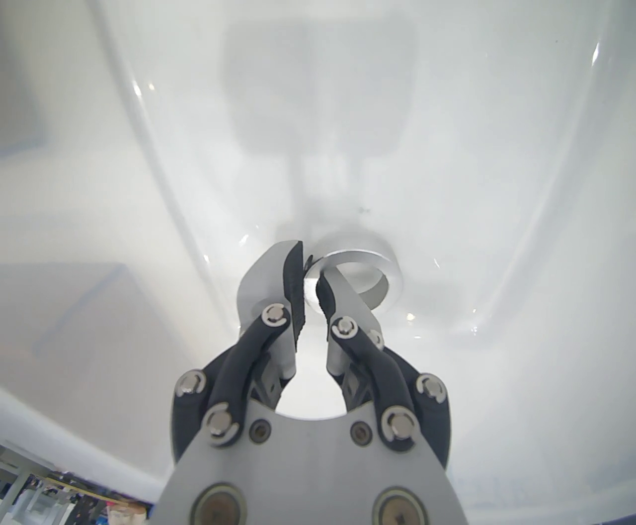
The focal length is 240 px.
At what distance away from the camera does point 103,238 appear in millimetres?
140

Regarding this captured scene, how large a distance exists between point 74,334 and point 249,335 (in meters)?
0.109

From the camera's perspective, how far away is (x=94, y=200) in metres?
0.125

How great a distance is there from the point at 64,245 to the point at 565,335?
0.337 meters

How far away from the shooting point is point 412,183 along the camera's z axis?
10.2 centimetres

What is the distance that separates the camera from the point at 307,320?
162 mm

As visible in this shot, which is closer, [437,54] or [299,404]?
[437,54]

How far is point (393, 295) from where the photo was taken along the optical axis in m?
0.127

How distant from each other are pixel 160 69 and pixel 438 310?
0.600 feet

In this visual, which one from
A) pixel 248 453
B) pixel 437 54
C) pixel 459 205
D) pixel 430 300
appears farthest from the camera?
pixel 430 300

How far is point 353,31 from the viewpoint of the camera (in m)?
0.075

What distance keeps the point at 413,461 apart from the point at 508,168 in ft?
0.366

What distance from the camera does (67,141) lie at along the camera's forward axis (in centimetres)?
10.6

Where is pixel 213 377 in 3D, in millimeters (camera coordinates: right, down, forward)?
(-31, 35, 74)

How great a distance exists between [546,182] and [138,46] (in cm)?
17.4

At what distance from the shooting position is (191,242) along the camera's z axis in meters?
0.134

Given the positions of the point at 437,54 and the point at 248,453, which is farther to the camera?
the point at 437,54

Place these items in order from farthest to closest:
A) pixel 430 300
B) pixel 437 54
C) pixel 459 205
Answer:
pixel 430 300, pixel 459 205, pixel 437 54

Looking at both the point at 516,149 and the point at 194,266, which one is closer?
the point at 516,149

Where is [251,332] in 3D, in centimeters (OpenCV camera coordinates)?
(-2.0, 2.3, 8.2)

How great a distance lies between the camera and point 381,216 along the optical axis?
0.113m

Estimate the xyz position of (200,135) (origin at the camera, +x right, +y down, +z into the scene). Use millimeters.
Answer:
(-47, -56, 99)
